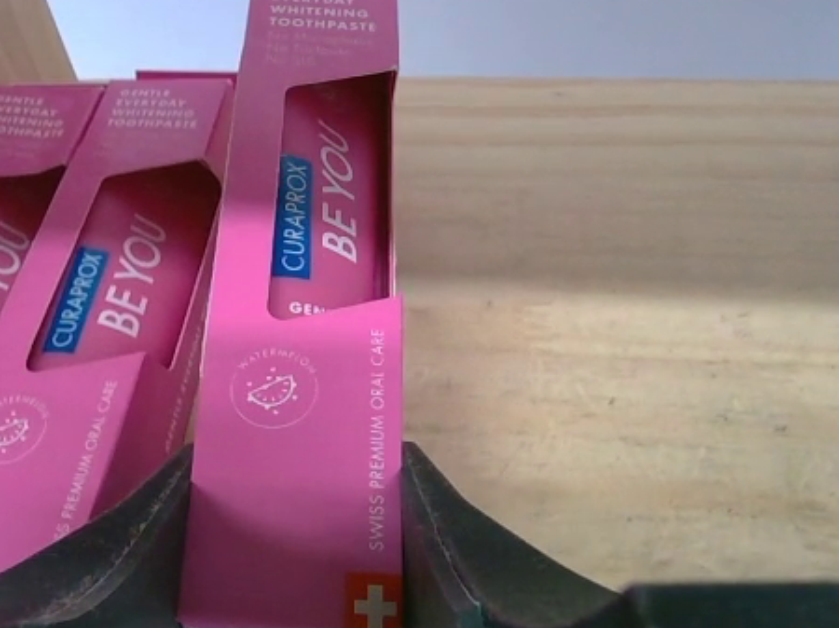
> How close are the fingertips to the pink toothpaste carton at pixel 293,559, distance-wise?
35 millimetres
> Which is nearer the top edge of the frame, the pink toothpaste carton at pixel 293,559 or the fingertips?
the fingertips
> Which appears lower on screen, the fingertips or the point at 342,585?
the point at 342,585
